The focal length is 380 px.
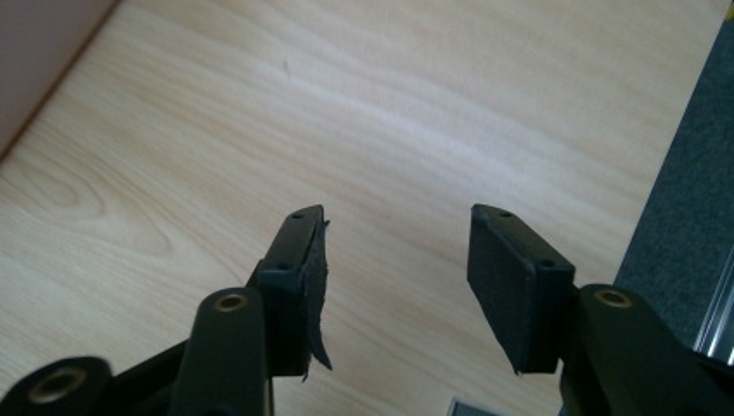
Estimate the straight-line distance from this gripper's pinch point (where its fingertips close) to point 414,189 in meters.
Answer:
0.062

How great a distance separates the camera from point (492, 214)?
0.096 meters

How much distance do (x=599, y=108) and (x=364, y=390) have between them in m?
0.168

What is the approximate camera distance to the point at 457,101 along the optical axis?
0.179 meters

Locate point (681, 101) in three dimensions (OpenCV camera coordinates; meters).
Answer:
(0.151, -0.051, 0.179)

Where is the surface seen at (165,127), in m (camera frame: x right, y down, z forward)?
(-0.095, -0.038, 0.177)

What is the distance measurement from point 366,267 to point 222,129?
93 millimetres

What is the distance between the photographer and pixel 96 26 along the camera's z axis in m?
0.185

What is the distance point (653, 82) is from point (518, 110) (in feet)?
0.224

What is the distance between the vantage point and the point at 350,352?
159 mm

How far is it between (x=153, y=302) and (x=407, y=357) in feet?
0.369

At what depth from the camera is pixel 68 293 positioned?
0.164 meters

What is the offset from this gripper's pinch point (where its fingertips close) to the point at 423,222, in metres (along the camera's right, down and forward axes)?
(0.017, 0.000, 0.056)

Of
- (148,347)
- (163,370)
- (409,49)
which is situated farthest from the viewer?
(409,49)

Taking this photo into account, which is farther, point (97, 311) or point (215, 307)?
point (97, 311)

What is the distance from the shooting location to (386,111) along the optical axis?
0.585 feet

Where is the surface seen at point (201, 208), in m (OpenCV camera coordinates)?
(-0.075, 0.001, 0.170)

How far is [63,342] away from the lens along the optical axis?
0.524ft

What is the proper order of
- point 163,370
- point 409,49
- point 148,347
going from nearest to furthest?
point 163,370 → point 148,347 → point 409,49

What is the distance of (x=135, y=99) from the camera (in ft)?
0.589

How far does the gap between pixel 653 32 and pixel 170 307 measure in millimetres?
263

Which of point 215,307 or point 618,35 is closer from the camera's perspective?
point 215,307

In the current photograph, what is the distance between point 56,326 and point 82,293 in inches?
0.65

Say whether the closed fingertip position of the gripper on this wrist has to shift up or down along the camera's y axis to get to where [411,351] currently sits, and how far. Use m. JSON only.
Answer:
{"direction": "down", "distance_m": 0.054}

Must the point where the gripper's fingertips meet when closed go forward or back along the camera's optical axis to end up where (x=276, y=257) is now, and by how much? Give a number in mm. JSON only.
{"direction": "back", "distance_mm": 36}

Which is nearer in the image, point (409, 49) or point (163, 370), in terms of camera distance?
point (163, 370)

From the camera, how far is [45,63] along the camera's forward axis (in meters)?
0.168
